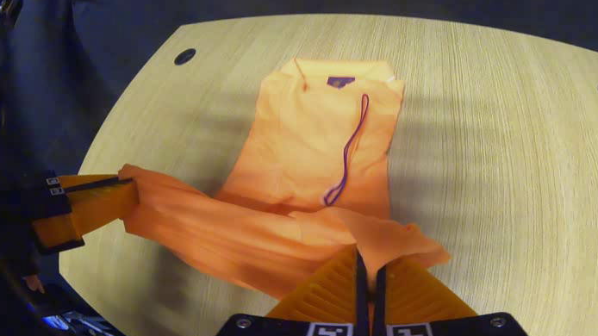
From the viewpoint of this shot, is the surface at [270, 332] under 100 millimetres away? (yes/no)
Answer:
yes
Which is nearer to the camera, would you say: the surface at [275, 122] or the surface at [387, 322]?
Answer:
the surface at [387, 322]
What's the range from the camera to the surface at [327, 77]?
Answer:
400 millimetres
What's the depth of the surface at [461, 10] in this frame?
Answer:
349 millimetres
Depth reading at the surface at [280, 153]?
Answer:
354 millimetres
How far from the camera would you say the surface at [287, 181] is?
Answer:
333 millimetres
